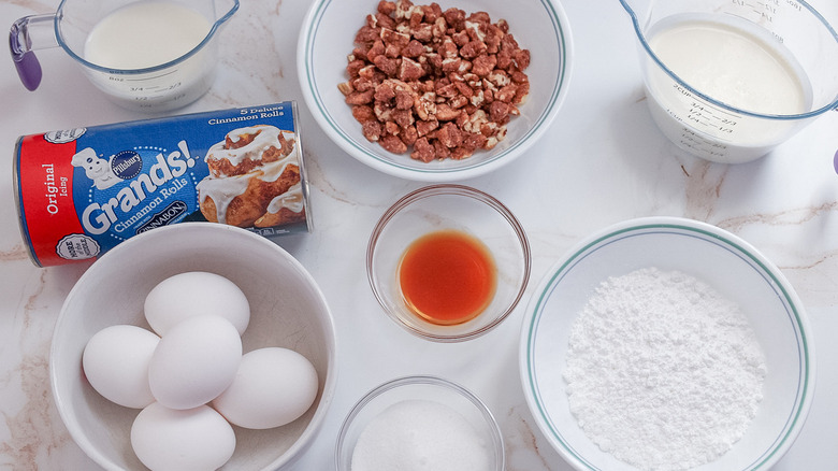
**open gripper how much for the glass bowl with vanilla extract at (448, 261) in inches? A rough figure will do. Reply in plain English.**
Something like 4 inches.

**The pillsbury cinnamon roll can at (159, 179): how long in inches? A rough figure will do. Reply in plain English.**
I'd say 6 inches.

